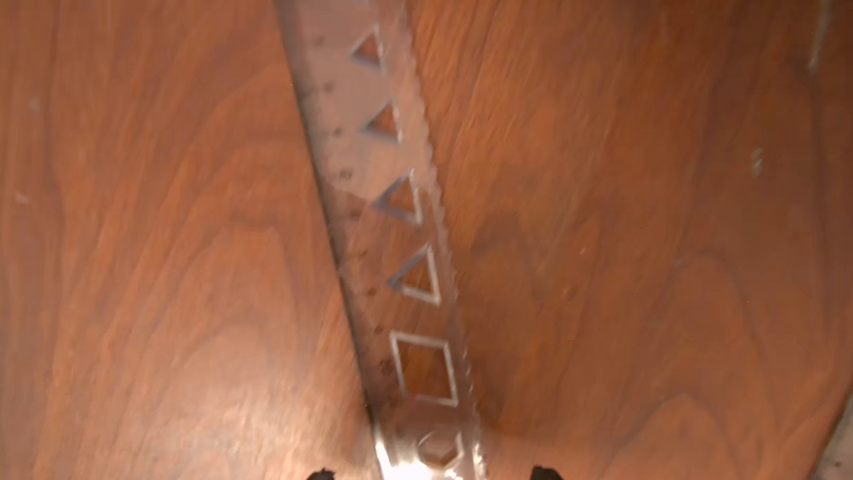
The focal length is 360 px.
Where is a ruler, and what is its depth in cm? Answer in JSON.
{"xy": [341, 14], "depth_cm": 8.8}
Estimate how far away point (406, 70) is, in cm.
9.1
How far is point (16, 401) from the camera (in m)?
0.098
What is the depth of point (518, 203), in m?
0.099
